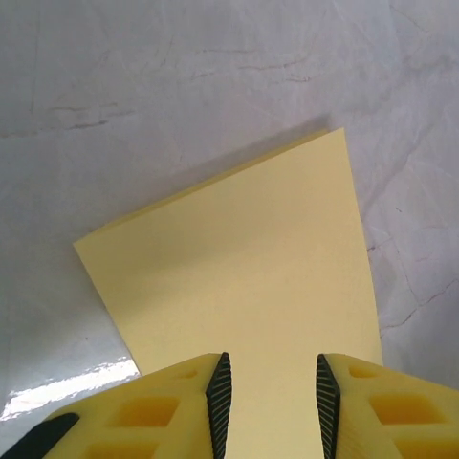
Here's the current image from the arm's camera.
- How do I reposition the tool tip sideways and up or down so it's aimed at the yellow paper at (247, 267)? Reply in plain English.
- Shift 9 millimetres to the left and 2 millimetres up.
- how much further does the gripper need to advance to be level with the yellow paper at (247, 267)
Reply in plain English.
- 47 millimetres.
